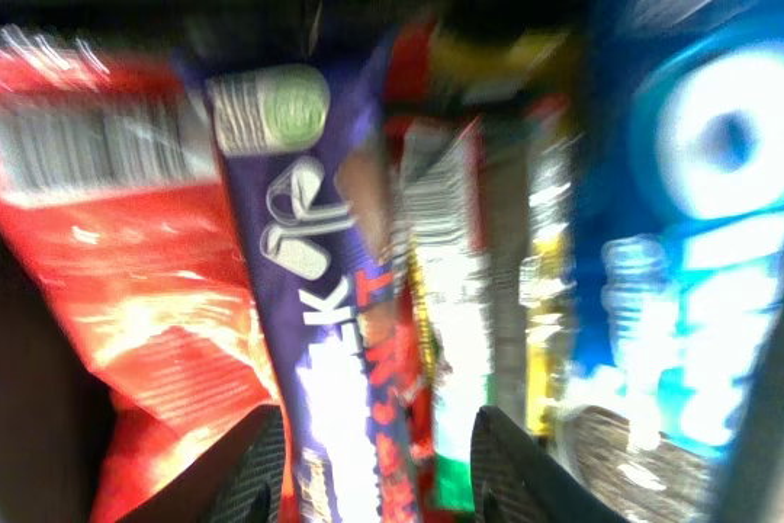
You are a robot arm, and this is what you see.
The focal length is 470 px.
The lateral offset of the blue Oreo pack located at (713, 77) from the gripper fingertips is 6 cm to the right.
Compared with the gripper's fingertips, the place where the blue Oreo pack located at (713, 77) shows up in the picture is higher.
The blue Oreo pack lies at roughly 8 cm from the camera.
